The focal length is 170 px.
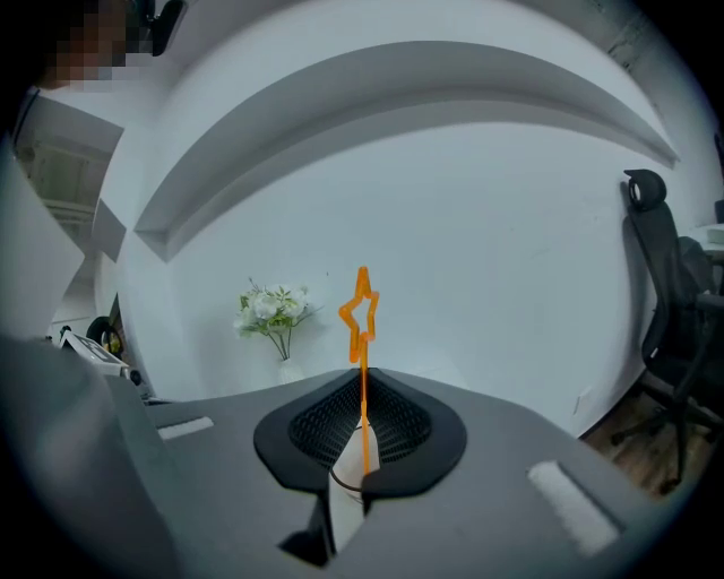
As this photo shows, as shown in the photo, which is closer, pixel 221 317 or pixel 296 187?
pixel 296 187

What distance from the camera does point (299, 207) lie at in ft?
1.26

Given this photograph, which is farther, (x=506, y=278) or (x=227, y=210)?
(x=227, y=210)

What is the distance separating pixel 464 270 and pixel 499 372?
268mm

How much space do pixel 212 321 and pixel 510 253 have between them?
0.87 metres

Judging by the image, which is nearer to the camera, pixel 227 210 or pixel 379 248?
pixel 379 248

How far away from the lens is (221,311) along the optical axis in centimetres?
44.6

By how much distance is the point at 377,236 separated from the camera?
1.173ft

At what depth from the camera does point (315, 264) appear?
0.38 m

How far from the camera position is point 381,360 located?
36.8 centimetres

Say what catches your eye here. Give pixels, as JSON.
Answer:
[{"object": "star stick", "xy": [363, 389]}]

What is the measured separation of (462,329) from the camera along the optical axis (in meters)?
0.34

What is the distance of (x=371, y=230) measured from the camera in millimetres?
359

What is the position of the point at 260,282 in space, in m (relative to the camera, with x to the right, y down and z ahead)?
(-0.271, -0.012, 0.411)

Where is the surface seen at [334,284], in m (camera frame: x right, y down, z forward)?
(-0.066, -0.005, 0.378)

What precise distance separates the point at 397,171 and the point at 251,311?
41.7 centimetres

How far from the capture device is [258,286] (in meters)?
0.41

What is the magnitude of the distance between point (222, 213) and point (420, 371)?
72.5 centimetres
